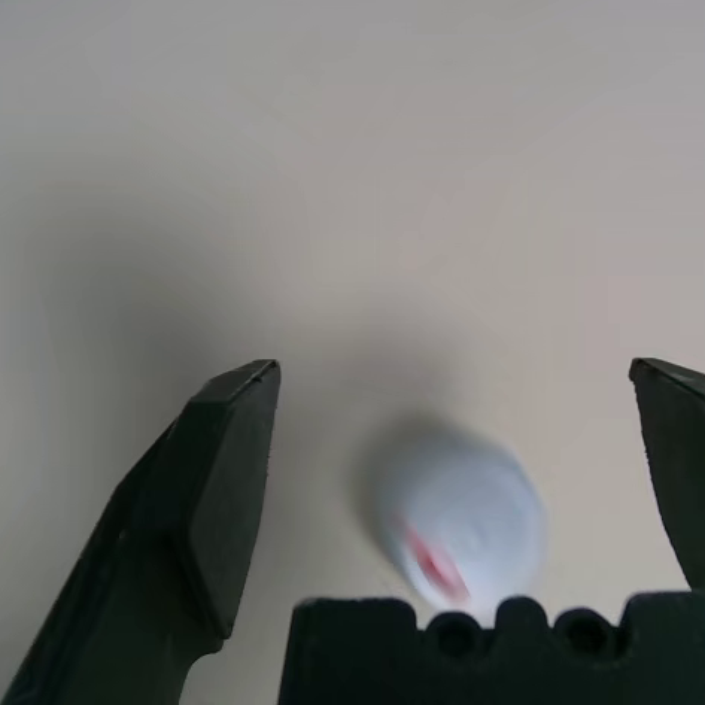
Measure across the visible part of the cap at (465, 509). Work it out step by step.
Real size: about 5.6 cm
Endpoints: (391, 560), (523, 471)
Apparent size = sqrt((523 - 391)^2 + (560 - 471)^2) = 159 px
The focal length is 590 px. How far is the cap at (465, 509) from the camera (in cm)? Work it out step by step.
Depth = focal length * real size / apparent size = 590 * 5.6 / 159 = 20.8 cm
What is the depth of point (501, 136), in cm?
27.9
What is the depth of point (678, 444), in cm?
10.2
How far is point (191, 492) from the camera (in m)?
0.081
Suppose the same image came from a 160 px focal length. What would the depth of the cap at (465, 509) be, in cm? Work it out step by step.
Depth = focal length * real size / apparent size = 160 * 5.6 / 159 = 5.6 cm
